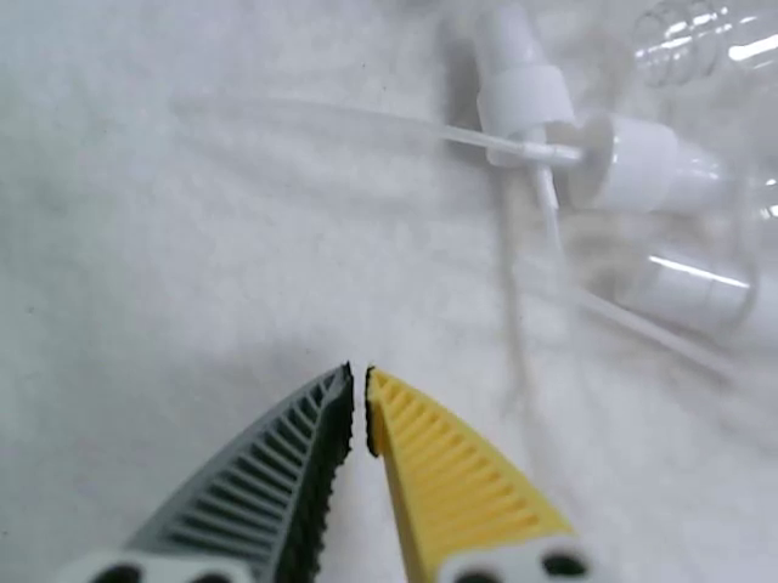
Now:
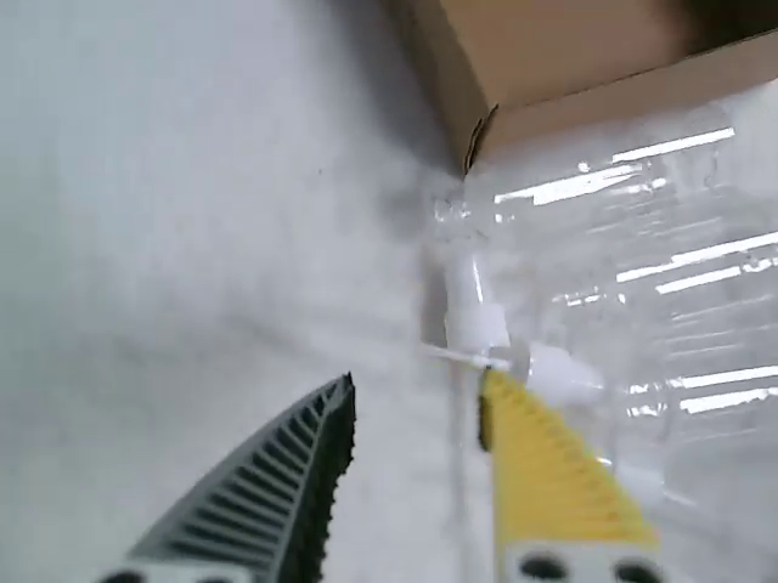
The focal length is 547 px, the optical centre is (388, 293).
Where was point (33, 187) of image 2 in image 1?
out of view
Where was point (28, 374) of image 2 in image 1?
out of view
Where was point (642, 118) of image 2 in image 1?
out of view
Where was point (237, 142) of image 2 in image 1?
out of view
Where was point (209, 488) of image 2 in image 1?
on the gripper
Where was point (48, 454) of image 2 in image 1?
out of view
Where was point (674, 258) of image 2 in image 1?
out of view
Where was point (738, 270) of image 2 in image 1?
out of view
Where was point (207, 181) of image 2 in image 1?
out of view
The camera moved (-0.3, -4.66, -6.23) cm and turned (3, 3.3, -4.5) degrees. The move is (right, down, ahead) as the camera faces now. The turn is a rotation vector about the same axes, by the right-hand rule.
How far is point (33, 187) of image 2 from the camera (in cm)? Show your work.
Same point in image 1: out of view, so can't triangulate
Estimated depth ≈ 21.8 cm
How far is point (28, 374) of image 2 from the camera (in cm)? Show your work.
Same point in image 1: out of view, so can't triangulate
Estimated depth ≈ 20.1 cm
